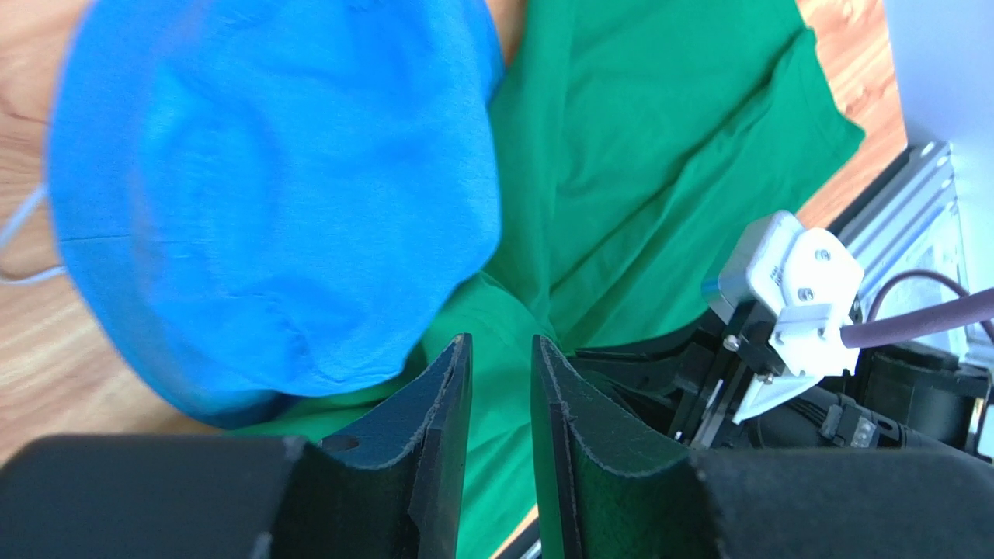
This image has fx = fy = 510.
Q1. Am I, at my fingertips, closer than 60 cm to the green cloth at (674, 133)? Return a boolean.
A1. True

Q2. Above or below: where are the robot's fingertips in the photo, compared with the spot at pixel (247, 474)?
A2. Above

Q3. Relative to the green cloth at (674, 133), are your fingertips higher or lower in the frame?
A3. Lower

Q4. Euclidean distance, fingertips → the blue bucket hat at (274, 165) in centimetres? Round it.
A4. 16 cm

